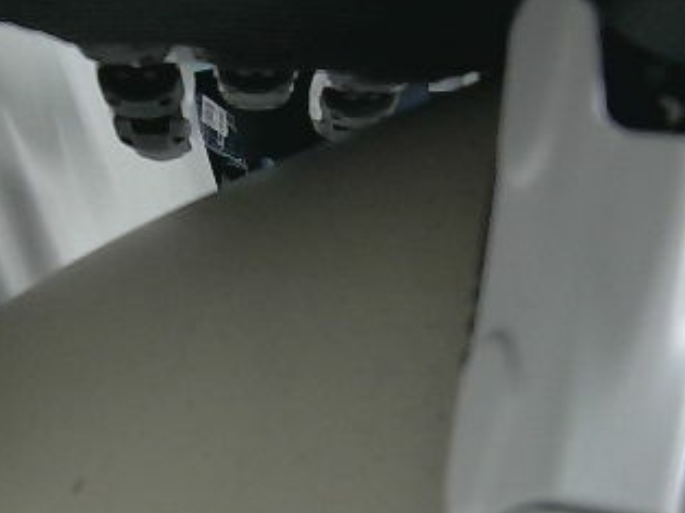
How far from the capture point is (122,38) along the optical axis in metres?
0.095

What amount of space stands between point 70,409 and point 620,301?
73 mm

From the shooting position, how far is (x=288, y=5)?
89 mm

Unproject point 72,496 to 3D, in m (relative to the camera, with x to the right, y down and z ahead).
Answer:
(-0.034, 0.030, 0.122)

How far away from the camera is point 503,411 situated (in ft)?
0.266

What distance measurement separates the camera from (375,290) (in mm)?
110

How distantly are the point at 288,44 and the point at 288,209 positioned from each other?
0.093ft

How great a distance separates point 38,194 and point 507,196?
0.172m

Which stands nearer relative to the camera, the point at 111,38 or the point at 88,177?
the point at 111,38

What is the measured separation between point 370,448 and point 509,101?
0.044 m

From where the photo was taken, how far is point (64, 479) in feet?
0.402

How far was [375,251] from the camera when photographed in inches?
4.41

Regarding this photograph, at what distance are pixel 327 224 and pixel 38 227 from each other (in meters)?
0.129

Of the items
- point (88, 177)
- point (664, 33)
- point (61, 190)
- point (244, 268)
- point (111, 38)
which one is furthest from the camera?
point (88, 177)

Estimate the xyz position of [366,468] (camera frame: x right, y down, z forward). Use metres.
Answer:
(0.003, 0.023, 0.110)

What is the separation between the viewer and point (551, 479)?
7.8 centimetres

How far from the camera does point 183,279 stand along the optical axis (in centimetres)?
12.0

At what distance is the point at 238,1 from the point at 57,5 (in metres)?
0.016

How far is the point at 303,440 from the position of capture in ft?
0.365

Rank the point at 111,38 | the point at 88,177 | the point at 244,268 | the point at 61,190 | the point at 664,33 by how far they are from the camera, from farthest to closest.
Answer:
the point at 88,177
the point at 61,190
the point at 244,268
the point at 111,38
the point at 664,33

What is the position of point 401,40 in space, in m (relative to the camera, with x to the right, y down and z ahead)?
(0.005, -0.020, 0.095)

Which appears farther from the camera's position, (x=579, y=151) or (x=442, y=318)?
(x=442, y=318)
